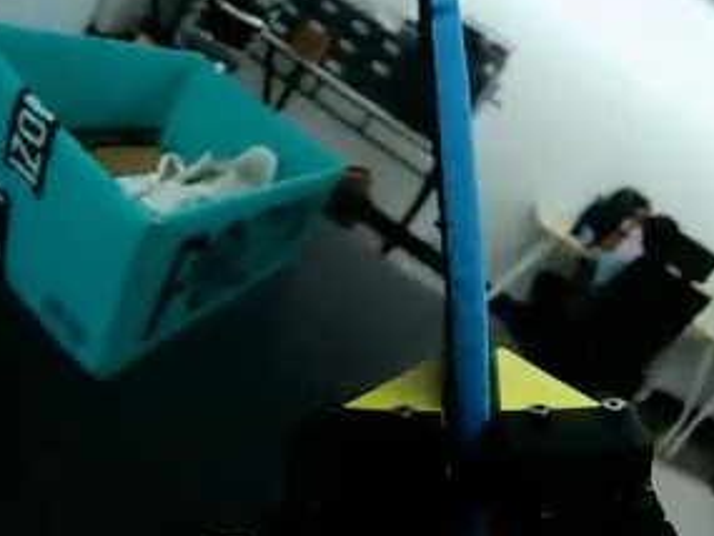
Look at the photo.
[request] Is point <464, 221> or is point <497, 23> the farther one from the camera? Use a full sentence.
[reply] Of the two, point <464, 221> and point <497, 23>, the farther is point <497, 23>.
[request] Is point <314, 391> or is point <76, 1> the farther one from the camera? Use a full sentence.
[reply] Of the two, point <314, 391> and point <76, 1>, the farther is point <76, 1>.
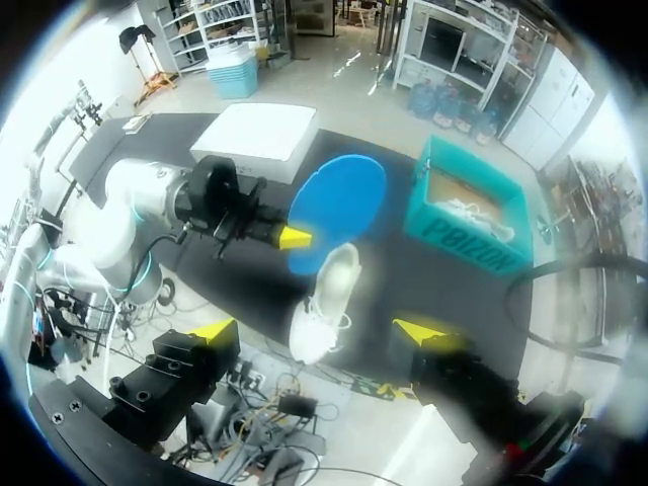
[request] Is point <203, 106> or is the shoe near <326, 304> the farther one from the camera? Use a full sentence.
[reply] Of the two, point <203, 106> and the shoe near <326, 304>, the farther is point <203, 106>.
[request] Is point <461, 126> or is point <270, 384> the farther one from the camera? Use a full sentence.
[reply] Of the two, point <461, 126> and point <270, 384>, the farther is point <461, 126>.
